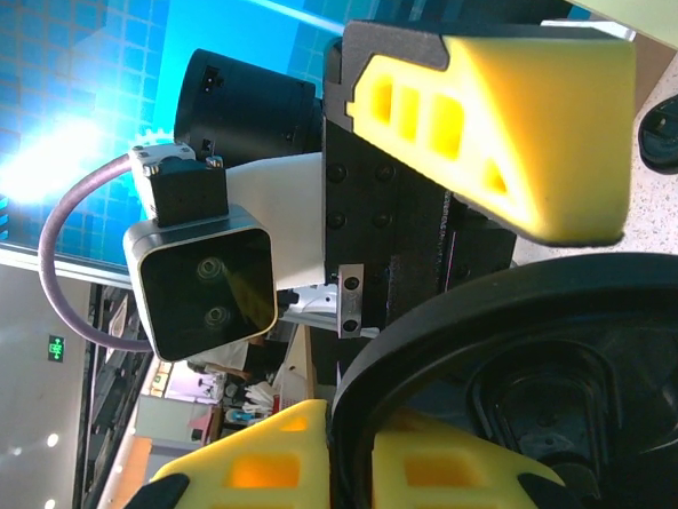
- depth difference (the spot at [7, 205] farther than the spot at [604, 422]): 70.1 centimetres
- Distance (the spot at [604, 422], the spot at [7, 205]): 95.2 centimetres
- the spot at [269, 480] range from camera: 7.0 centimetres
